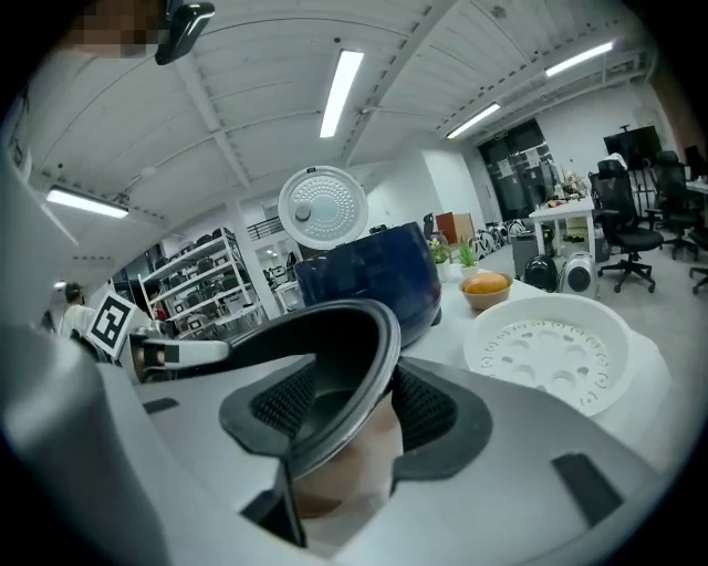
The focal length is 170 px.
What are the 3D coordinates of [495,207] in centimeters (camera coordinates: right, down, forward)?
(378.5, -184.0, 347.5)

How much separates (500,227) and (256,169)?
16.178 ft

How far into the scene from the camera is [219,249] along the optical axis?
2.52 m

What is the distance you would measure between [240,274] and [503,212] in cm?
644.2

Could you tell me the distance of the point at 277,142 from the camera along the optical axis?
1.96 meters

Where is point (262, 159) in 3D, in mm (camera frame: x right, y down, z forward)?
(-1486, -1911, 2211)

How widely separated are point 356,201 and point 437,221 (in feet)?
10.50

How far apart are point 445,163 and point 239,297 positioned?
469.7 centimetres

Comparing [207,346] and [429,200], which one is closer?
[207,346]

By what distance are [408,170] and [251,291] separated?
4.04 meters

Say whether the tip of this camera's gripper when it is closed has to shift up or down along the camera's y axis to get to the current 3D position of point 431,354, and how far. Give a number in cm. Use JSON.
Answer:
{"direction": "down", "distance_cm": 7.7}

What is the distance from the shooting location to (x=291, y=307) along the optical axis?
268.9 centimetres

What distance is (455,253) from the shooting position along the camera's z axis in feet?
8.88

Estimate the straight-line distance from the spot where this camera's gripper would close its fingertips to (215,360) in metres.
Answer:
0.16

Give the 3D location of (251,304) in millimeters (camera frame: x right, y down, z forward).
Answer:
(-1491, 420, 2211)

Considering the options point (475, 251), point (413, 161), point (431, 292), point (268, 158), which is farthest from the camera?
point (413, 161)

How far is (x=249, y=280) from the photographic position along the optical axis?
283.4 centimetres

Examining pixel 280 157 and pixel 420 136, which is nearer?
pixel 280 157

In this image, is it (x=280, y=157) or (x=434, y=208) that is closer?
(x=280, y=157)

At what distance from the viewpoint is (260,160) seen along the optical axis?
221.7 centimetres

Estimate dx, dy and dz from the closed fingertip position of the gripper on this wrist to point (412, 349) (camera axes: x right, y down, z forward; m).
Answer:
(0.113, 0.080, 0.170)

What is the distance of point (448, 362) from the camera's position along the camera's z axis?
0.22m

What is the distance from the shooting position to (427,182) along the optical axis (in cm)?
291.7

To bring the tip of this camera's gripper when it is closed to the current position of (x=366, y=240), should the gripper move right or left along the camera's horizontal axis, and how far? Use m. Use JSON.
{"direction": "right", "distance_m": 0.025}

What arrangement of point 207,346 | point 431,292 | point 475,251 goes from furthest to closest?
1. point 475,251
2. point 431,292
3. point 207,346

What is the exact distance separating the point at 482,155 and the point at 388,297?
5.64 meters

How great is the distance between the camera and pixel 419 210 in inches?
134.38
